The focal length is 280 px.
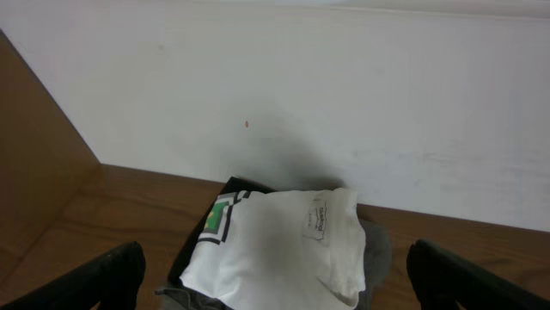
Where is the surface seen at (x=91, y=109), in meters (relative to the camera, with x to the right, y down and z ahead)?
(-0.322, -0.079, 0.479)

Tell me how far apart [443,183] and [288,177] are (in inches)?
10.29

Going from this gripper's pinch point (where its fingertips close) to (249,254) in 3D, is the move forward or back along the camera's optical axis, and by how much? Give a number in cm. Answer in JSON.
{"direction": "forward", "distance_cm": 26.1}

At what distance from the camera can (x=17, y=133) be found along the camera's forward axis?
428 mm

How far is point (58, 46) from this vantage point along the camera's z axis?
0.392m

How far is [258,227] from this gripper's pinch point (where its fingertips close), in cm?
29.0

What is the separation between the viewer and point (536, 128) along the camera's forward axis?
352mm

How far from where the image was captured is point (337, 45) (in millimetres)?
320

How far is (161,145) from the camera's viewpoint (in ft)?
1.714

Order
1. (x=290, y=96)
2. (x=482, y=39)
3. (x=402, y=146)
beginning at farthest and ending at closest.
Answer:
(x=402, y=146), (x=290, y=96), (x=482, y=39)

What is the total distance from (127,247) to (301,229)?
304mm

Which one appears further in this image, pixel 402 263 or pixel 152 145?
pixel 152 145

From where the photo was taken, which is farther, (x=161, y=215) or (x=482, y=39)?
(x=161, y=215)

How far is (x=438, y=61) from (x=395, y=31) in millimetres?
64

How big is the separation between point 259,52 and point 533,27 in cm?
28.3

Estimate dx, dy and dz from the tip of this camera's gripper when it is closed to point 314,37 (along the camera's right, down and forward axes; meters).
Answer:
(0.044, -0.168, 0.223)

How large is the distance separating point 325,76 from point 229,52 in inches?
4.88

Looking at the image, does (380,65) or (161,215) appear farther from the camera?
(161,215)

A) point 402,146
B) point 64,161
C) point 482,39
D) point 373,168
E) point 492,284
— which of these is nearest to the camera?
point 492,284

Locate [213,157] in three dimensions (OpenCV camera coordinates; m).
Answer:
(-0.119, 0.003, 0.518)

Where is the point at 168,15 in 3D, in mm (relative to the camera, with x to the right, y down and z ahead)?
(-129, -165, 329)

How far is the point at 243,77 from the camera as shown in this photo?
14.79 inches

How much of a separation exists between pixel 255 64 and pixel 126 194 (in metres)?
0.395

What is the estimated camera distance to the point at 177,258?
14.88 inches

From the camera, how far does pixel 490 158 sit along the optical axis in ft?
1.316

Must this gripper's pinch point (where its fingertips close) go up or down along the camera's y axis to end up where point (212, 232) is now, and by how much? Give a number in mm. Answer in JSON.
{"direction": "down", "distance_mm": 68}

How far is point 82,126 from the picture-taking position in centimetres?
51.9
